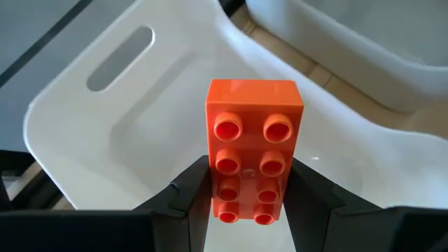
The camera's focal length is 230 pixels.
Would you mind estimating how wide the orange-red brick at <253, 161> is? 3.1 centimetres
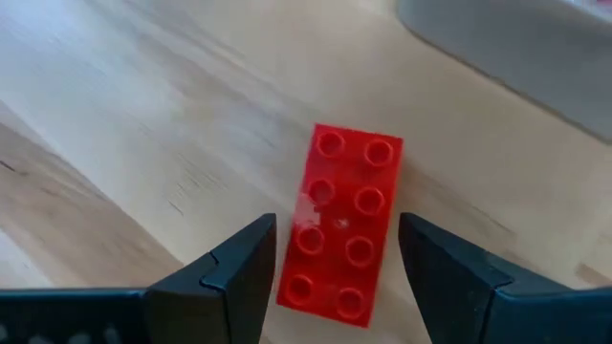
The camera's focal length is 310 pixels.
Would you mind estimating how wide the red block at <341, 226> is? 3.1 centimetres
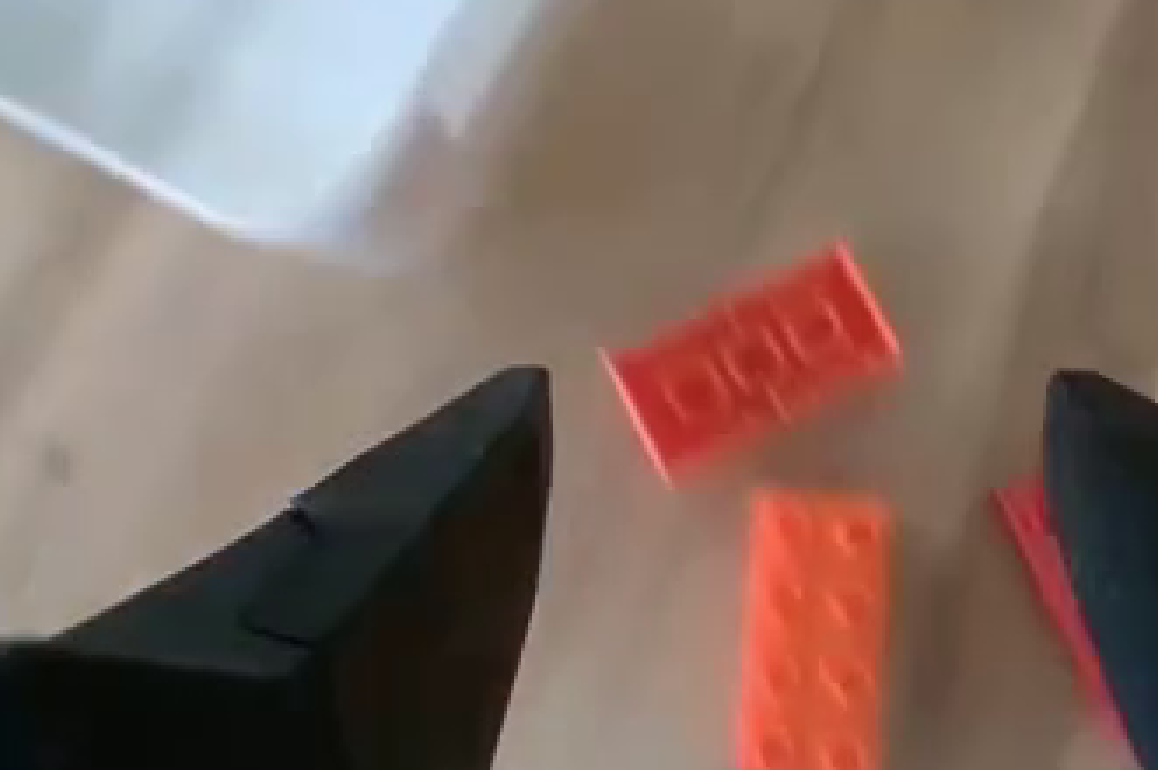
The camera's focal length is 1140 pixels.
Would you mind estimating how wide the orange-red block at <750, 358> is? 3.3 centimetres
